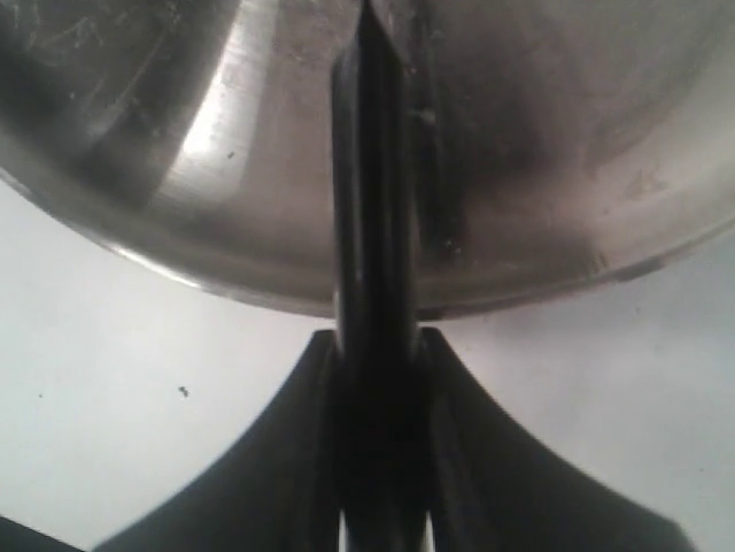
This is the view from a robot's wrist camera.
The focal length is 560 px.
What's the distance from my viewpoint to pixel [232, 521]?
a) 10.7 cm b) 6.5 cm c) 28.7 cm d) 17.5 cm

b)

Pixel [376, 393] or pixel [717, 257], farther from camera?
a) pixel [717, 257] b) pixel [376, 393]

a)

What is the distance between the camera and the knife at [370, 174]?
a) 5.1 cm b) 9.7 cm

b)

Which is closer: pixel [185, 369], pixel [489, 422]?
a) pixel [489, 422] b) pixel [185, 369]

a)

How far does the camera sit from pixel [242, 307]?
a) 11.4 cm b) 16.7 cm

b)

